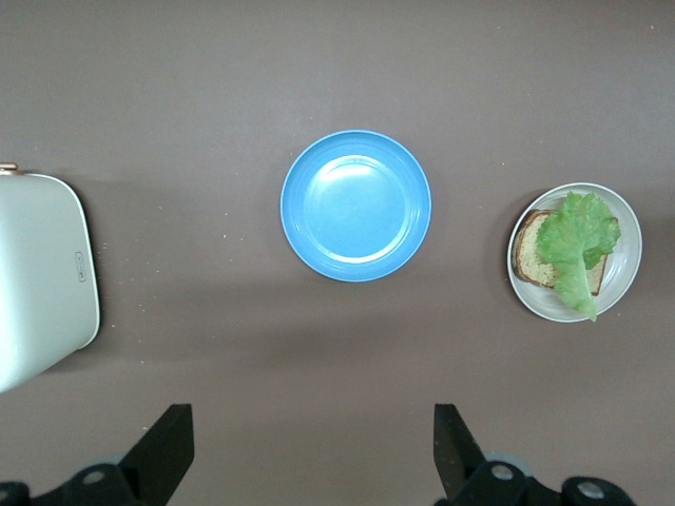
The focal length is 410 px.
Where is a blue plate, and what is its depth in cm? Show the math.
Location: (355, 206)
Edges: (280, 206), (431, 206)
Size in pixels = 431 − 280 = 151 px
Real size ≈ 20.1 cm
Depth = focal length × real size ÷ size in pixels = 410 × 20.1 ÷ 151 = 54.6 cm
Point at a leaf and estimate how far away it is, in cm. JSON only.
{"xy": [579, 246], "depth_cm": 54.4}
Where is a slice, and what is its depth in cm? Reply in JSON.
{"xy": [529, 258], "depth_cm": 56.7}
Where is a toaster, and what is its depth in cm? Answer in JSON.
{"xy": [42, 274], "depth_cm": 43.4}
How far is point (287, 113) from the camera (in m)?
0.54
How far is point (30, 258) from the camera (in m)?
0.42
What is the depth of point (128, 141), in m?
0.53
